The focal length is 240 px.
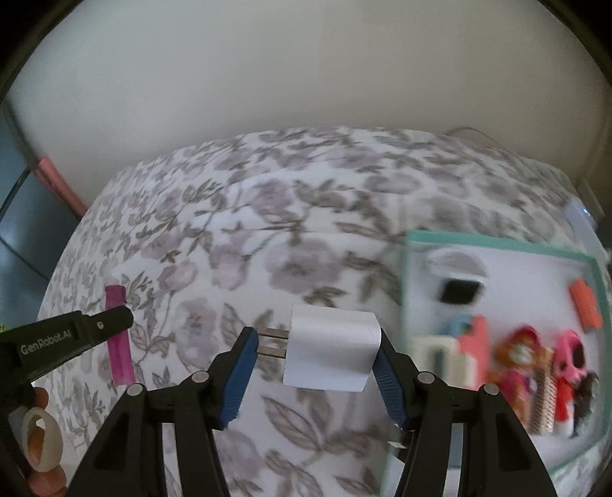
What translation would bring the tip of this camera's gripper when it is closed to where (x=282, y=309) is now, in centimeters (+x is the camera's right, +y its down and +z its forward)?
(-2.6, -0.1, 8.2)

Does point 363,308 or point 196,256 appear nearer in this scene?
point 363,308

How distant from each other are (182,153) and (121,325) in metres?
0.48

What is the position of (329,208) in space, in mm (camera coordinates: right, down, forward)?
(22, -69, 258)

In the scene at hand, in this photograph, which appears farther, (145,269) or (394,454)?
(145,269)

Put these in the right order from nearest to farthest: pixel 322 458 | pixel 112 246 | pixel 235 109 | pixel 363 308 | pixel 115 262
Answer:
1. pixel 322 458
2. pixel 363 308
3. pixel 115 262
4. pixel 112 246
5. pixel 235 109

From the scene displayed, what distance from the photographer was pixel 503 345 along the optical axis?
137 mm

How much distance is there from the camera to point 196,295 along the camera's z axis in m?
0.24

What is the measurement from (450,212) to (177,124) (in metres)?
0.59

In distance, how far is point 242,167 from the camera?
342 mm

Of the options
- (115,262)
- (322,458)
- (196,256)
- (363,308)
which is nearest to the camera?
(322,458)

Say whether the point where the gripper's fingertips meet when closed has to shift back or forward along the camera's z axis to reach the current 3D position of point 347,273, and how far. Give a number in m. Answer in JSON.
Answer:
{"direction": "forward", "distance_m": 0.086}

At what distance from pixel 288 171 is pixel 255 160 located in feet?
0.27

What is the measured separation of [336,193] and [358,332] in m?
0.20

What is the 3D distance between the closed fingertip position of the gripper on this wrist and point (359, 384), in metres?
0.04

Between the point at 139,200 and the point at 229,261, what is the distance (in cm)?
33.8

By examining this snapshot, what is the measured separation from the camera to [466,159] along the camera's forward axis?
0.869 feet

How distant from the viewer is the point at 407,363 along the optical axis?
0.08m

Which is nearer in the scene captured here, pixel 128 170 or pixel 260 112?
pixel 260 112

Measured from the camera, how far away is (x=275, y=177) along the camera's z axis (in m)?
0.30

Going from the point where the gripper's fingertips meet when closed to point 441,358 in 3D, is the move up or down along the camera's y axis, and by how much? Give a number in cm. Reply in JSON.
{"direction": "down", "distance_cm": 2.3}

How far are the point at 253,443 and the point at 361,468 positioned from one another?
9.0 centimetres

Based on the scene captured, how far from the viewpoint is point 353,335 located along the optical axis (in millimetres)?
97

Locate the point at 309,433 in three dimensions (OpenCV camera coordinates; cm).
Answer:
(-0.1, 12.9, 15.3)

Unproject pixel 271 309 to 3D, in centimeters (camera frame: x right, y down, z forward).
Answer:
(-3.6, 3.6, 21.3)

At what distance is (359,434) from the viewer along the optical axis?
0.479 feet

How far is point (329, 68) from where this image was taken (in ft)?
0.93
